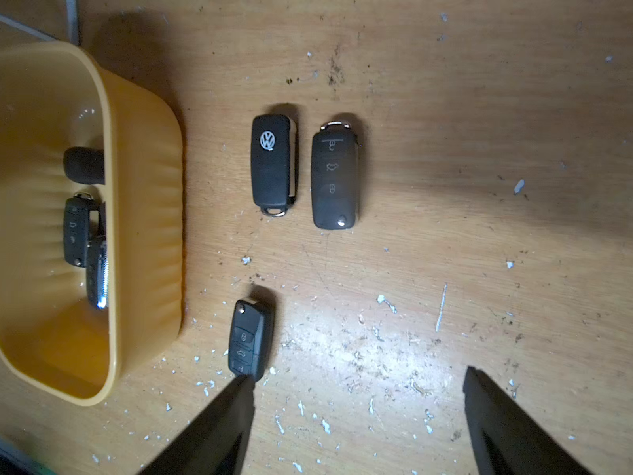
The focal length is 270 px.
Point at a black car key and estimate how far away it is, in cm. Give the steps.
Pixel: (333, 144)
Edges: (311, 175), (357, 175)
Size in pixels = 357 - 311 = 46 px
True size ~ 3.2 cm
Depth = focal length * true size / size in pixels = 270 * 3.2 / 46 = 18.8 cm
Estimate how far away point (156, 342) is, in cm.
22.0
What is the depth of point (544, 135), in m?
0.15
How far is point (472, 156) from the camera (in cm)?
16.6
